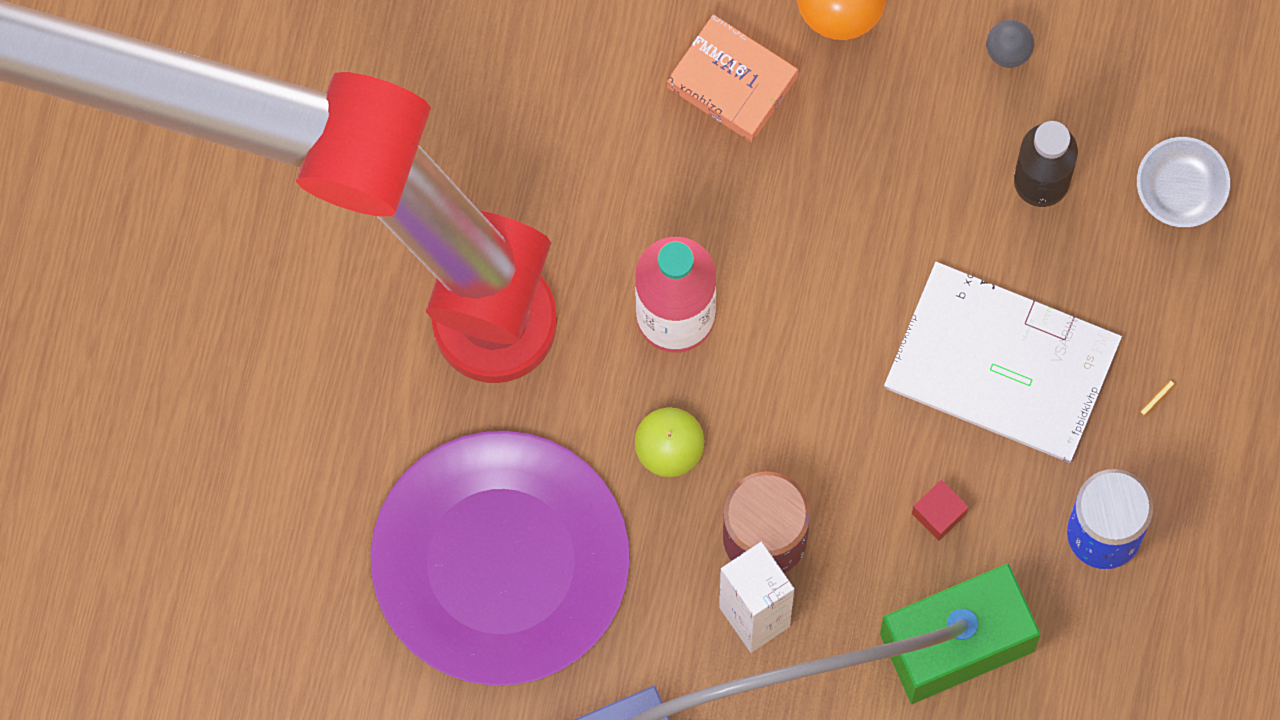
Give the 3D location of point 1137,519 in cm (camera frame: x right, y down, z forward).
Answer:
(42.4, 13.6, 484.8)

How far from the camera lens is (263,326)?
501.5 centimetres

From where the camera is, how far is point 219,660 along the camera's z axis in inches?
194.86

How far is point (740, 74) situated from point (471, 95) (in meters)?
0.24

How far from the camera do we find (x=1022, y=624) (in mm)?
4858

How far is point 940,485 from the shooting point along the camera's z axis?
194.68 inches

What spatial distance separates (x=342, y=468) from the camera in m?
4.99

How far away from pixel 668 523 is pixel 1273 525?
52.9 cm

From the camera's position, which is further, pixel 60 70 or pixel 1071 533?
pixel 1071 533

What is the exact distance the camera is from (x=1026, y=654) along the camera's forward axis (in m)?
4.94

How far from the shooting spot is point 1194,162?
5.04m

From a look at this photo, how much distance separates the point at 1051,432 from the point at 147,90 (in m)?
0.92

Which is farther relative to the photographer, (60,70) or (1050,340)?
(1050,340)

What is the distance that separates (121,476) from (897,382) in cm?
68.6

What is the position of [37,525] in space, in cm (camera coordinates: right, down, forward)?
(-52.8, 14.5, 497.7)

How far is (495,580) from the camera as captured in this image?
4959mm
